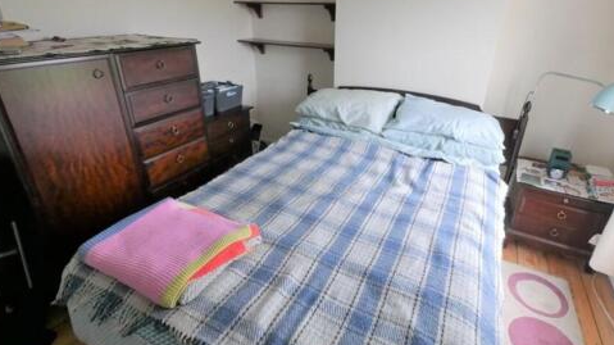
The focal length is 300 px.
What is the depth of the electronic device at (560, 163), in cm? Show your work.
Edge pixels: (558, 147), (558, 179)
True size ≈ 20.7 cm
Size in pixels = 179 - 147 = 32 px
Distance from the camera = focal length · true size / size in pixels = 300 · 20.7 / 32 = 194.1 cm
